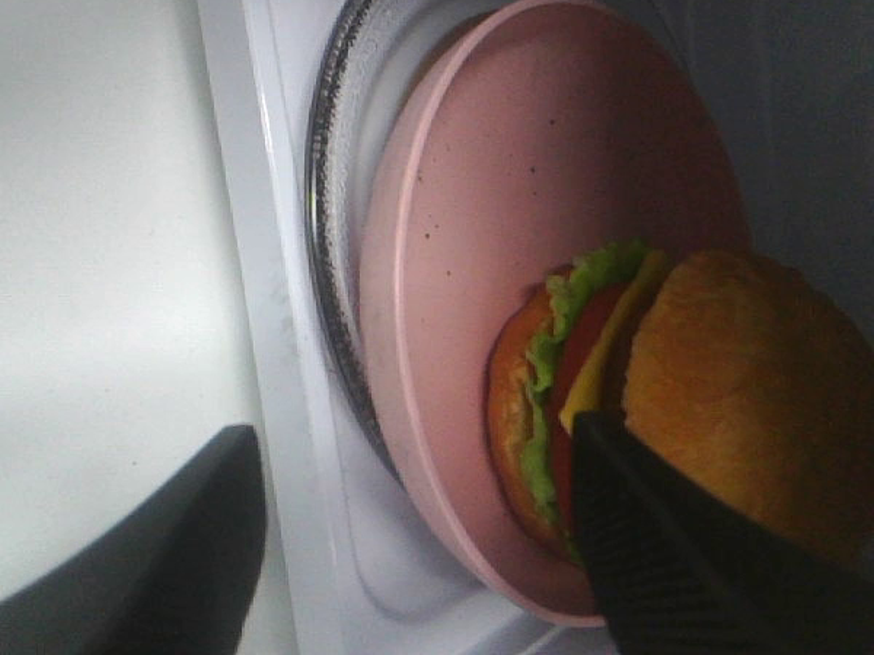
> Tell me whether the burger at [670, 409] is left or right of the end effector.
right
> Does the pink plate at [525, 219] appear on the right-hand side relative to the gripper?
yes
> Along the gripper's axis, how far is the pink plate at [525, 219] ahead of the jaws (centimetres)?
approximately 16.9 centimetres
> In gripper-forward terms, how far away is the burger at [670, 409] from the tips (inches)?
approximately 3.1 inches
